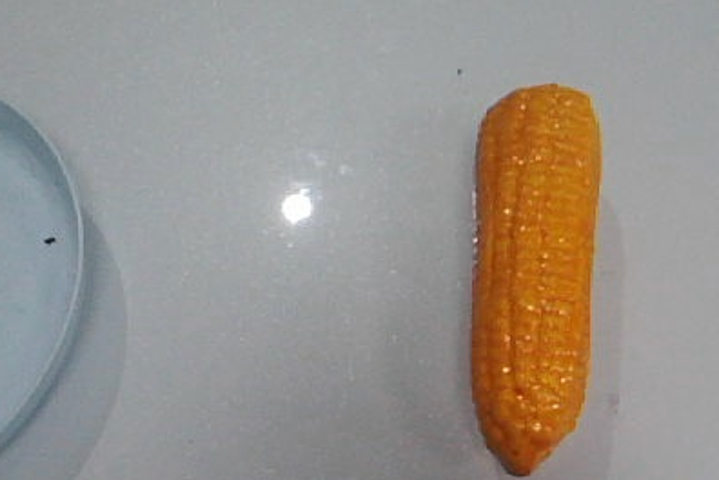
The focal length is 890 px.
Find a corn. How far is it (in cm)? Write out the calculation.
Pixel: (538, 162)
Opposite edges: (529, 472), (540, 86)
Span in the image = √((540 - 529)² + (472 - 86)²) = 386 px
Real span ≈ 13.1 cm
Distance = focal length × real span / span in the image = 890 × 13.1 / 386 = 30.2 cm
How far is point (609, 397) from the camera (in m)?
0.31
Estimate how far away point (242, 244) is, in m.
0.34
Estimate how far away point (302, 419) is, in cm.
31.3
